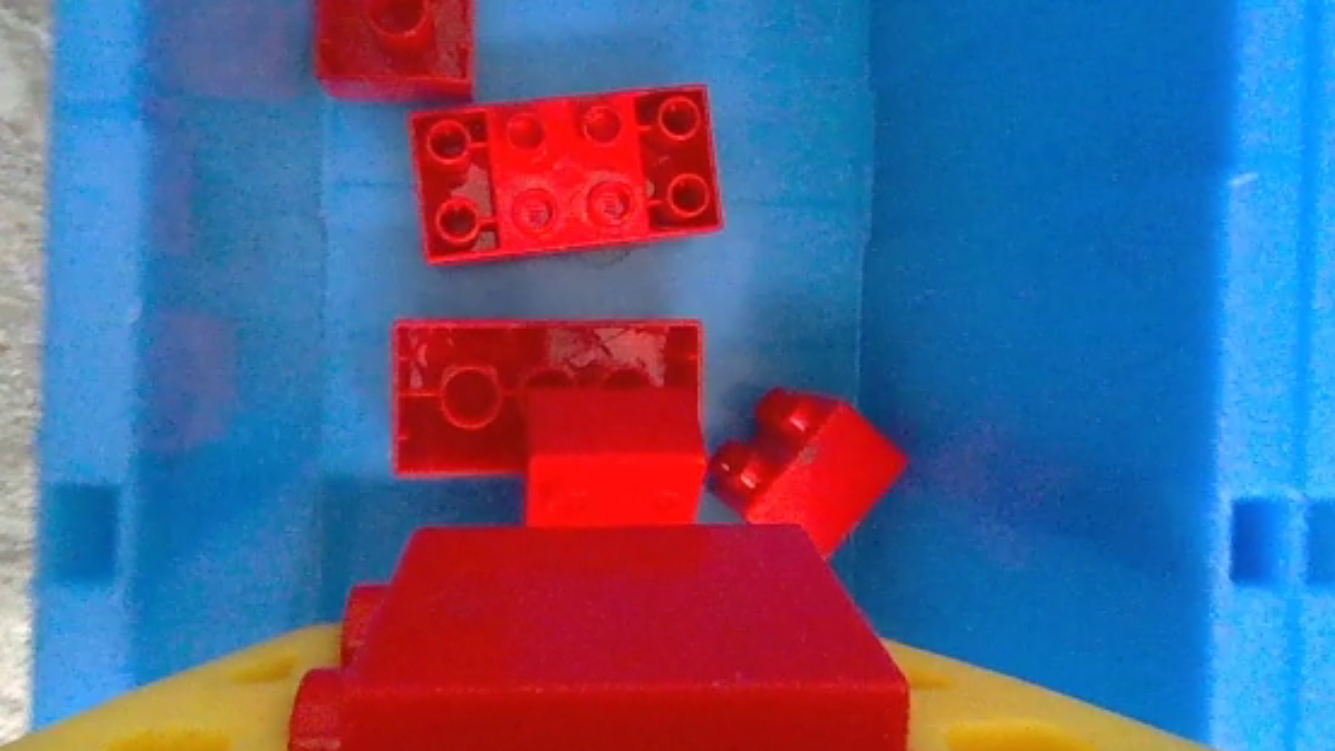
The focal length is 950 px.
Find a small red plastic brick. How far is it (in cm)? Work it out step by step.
Location: (817, 467)
Opposite edges: (758, 429), (862, 519)
Size in the image = sqrt((862 - 758)^2 + (519 - 429)^2) = 138 px
Real size ≈ 2.9 cm
Distance = focal length * real size / size in the image = 950 * 2.9 / 138 = 20.0 cm
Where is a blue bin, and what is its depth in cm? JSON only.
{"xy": [993, 1], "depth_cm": 17.5}
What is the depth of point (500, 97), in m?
0.217
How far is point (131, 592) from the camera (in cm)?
10.7
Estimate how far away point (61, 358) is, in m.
0.105
